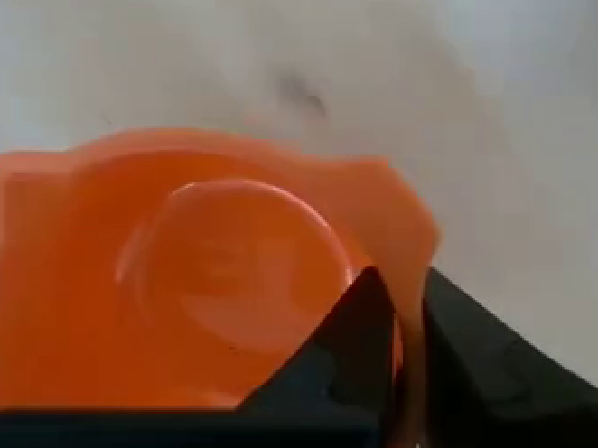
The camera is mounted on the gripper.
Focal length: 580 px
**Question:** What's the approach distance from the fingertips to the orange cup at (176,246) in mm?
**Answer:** 22

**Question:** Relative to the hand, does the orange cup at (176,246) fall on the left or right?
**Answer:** left

